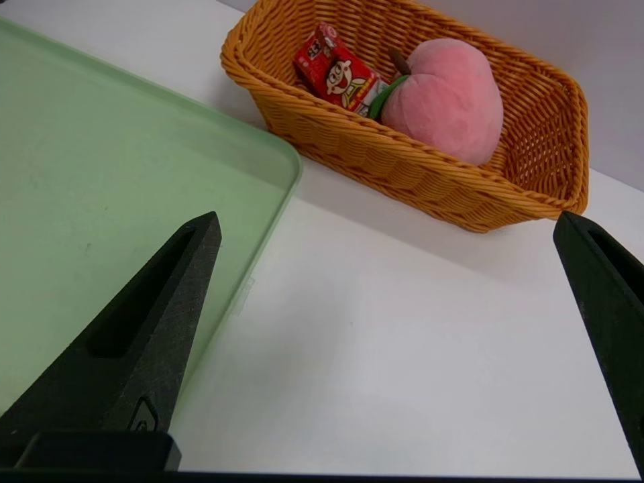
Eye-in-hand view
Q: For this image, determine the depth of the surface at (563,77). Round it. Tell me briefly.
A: 40 cm, roughly.
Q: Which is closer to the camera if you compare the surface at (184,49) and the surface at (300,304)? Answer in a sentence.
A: The surface at (300,304) is the nearer one.
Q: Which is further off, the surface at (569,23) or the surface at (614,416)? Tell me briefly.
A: Probably the surface at (569,23).
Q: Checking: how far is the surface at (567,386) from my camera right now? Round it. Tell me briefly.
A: Looks like 32 cm.
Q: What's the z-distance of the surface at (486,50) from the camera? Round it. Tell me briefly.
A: Close to 40 cm.
